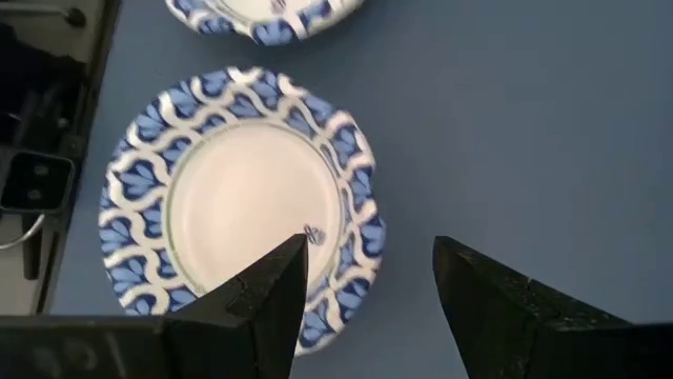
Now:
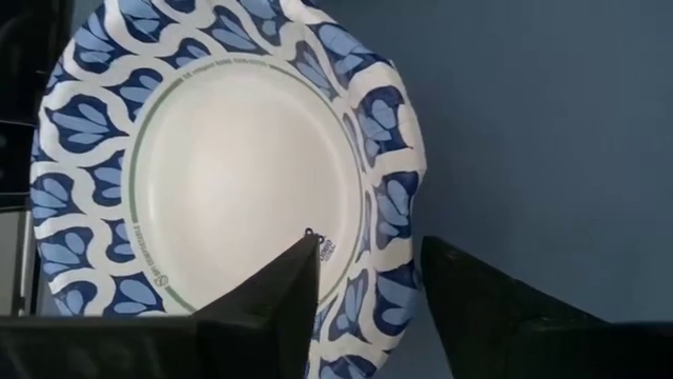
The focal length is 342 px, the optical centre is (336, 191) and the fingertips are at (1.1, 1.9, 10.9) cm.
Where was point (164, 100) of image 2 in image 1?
[191, 157]
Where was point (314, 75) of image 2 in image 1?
[300, 125]
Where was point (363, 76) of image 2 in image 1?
[332, 119]
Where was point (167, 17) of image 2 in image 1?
[202, 103]
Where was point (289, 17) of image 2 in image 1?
[285, 93]
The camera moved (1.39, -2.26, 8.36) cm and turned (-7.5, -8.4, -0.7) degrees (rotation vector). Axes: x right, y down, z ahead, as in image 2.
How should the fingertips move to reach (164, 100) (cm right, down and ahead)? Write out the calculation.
Same point in image 1: (191, 157)
Lens distortion: small
Corrected for the turn = (191, 157) rotated by (7.5, 8.4, 0.7) degrees = (245, 112)
Parallax in x = 245 - 164 = 81 px
Pixels from centre = 245 - 336 = -91 px
Depth = (focal length * move right - pixels from centre * move ahead) / parallax = (342 * 1.39 - (-91) * 8.36) / 81 = (475.38 - (-760.76)) / 81 = 1236.14 / 81 = 15.3 cm
Right of the camera = (x - centre x) * depth / focal length = (164 - 336) * 15.3 / 342 = -7.7 cm
Down from the camera = (y - centre y) * depth / focal length = (100 - 191) * 15.3 / 342 = -4.1 cm
From the fingertips = (right, down, depth) - fingertips = (-7.7, -4.1, 15.3) - (1.1, 1.9, 10.9) = (-8.8, -6.0, 4.4) cm
Between the fingers? no
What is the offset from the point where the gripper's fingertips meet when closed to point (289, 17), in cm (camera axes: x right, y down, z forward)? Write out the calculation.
Same point in image 1: (285, 93)
Lens distortion: small
Corrected for the turn = (285, 93) rotated by (7.5, 8.4, 0.7) degrees = (336, 43)
Parallax in x = 336 - 289 = 47 px
Pixels from centre = 336 - 336 = 0 px
Depth = (focal length * move right - pixels from centre * move ahead) / parallax = (342 * 1.39 - 0 * 8.36) / 47 = (475.38 - 0) / 47 = 475.38 / 47 = 10.1 cm
Right of the camera = (x - centre x) * depth / focal length = (289 - 336) * 10.1 / 342 = -1.4 cm
Down from the camera = (y - centre y) * depth / focal length = (17 - 191) * 10.1 / 342 = -5.1 cm
From the fingertips = (right, down, depth) - fingertips = (-1.4, -5.1, 10.1) - (1.1, 1.9, 10.9) = (-2.5, -7.0, -0.8) cm
Between the fingers? no
